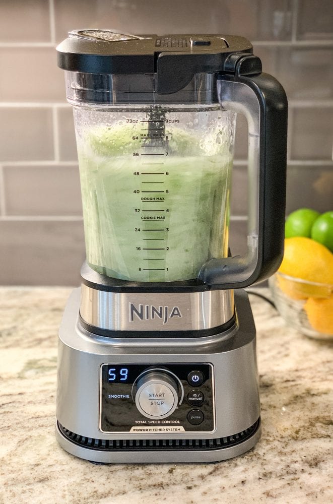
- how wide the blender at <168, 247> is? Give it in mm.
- It measures about 192 mm.
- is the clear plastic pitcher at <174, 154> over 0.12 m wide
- yes
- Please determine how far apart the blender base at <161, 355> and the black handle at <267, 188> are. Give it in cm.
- 20.0 cm
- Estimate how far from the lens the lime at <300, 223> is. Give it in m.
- Roughly 1.187 m from the viewpoint.
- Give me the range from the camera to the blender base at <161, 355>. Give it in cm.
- The blender base at <161, 355> sits about 88.3 cm away.
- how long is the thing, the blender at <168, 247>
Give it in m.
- Around 0.422 m long.
